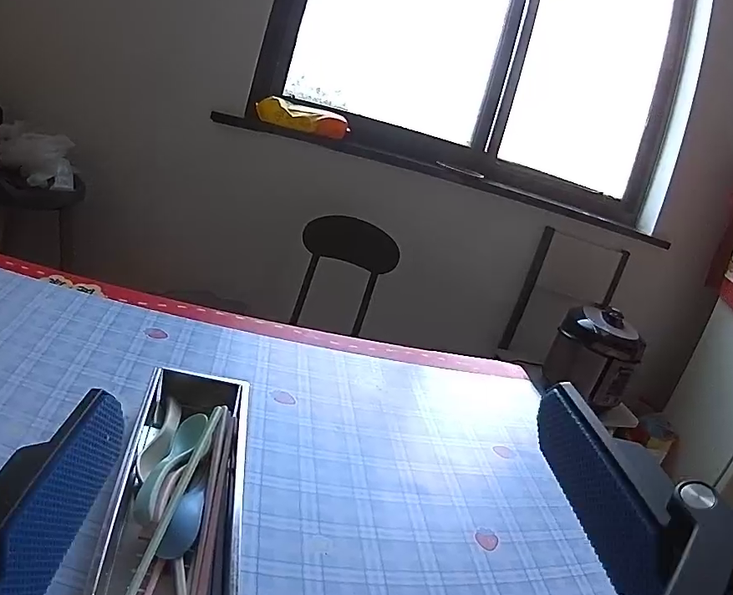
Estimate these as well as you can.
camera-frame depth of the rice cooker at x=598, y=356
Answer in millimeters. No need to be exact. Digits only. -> 1301
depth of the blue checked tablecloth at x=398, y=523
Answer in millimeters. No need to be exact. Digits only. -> 440
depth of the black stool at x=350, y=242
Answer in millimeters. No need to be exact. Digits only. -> 1262
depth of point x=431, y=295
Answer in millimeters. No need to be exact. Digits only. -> 1559
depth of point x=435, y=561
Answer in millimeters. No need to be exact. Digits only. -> 405
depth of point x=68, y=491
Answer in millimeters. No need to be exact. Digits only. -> 80
